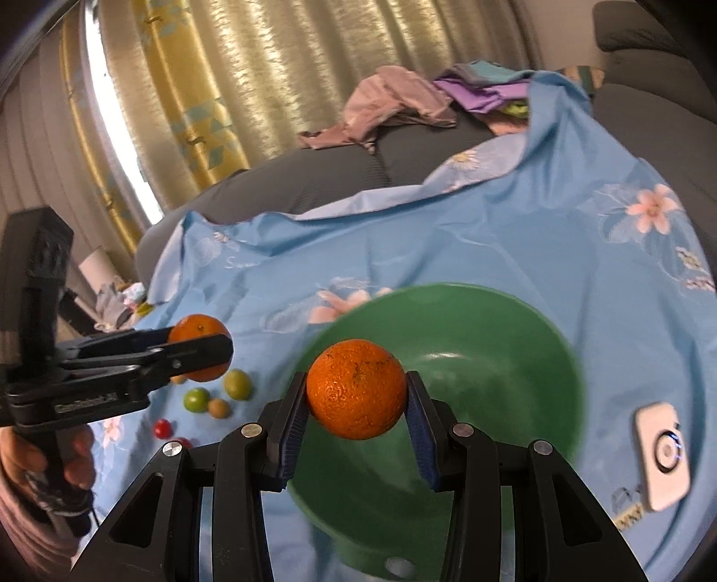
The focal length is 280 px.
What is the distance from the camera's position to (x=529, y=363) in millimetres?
182

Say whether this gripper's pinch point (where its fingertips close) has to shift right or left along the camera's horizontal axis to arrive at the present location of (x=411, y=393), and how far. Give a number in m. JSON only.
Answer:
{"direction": "right", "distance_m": 0.020}

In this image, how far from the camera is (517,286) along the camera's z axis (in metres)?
0.30

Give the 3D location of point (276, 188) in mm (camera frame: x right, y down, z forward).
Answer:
(-183, -269, 569)

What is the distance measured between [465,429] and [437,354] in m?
0.18

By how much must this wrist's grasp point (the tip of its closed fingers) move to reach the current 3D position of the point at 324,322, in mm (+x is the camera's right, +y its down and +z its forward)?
(-39, -19, 191)

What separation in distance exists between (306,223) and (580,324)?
0.53m

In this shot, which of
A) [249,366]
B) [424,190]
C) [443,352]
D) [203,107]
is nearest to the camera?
[443,352]

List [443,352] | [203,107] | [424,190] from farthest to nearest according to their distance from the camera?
[203,107]
[424,190]
[443,352]

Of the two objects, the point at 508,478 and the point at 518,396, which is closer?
the point at 508,478

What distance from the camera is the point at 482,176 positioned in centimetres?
45.5

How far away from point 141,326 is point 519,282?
2.657ft

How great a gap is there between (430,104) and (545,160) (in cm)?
26.2

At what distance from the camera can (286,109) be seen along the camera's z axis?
0.81 metres

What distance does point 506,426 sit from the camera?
17.9 centimetres

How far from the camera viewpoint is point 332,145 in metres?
0.56

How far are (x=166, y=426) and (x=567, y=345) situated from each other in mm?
435

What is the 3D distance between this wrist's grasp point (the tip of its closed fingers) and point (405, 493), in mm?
116

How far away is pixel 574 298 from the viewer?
254 mm

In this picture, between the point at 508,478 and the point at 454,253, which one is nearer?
the point at 508,478

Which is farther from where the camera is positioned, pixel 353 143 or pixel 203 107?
pixel 203 107

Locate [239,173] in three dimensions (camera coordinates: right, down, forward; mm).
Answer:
(-340, -388, 679)

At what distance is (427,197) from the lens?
50.8 centimetres

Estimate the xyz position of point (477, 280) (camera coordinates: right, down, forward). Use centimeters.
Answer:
(15.6, -3.4, 33.2)

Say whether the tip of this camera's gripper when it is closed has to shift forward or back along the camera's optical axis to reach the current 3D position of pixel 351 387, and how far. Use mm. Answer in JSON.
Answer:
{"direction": "back", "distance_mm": 31}

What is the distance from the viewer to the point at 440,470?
65 millimetres

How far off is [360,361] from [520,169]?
53.8cm
